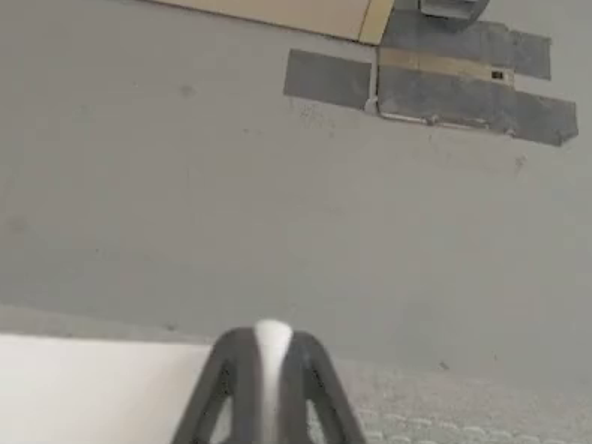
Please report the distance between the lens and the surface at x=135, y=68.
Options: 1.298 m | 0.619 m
0.619 m
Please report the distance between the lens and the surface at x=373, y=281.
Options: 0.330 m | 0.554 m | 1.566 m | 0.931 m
0.554 m
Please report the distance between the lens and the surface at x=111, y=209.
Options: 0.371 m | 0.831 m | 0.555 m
0.555 m
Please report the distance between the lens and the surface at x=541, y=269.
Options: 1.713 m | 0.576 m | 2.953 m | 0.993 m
0.576 m
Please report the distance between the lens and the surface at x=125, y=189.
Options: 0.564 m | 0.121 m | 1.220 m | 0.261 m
0.564 m
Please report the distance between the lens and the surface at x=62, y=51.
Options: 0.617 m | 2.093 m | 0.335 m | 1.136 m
0.617 m
